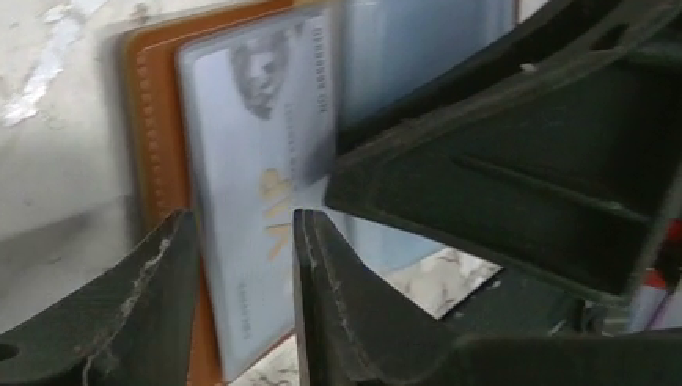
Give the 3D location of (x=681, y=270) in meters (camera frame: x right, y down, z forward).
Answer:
(0.082, 0.018, 0.174)

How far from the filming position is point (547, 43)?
196 millimetres

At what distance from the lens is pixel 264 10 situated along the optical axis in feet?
0.567

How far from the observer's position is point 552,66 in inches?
6.52

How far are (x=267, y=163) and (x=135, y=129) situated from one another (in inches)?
1.64

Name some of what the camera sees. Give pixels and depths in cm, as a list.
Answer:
- card holder (150, 90): 14.8 cm

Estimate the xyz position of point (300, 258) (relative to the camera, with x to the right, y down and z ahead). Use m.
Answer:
(-0.007, 0.012, 0.124)

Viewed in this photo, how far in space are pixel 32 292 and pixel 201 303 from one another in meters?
0.046

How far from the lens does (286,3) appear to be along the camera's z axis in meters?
0.179

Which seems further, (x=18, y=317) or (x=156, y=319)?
(x=18, y=317)

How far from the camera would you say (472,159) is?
0.585 feet

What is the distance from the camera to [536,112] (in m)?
0.173

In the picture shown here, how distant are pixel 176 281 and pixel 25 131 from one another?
5.2 centimetres

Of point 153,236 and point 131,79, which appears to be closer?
point 153,236

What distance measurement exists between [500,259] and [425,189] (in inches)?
1.04

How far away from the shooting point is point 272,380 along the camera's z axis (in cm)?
22.1

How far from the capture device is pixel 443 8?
213mm

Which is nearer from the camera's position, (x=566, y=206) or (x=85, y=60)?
(x=85, y=60)
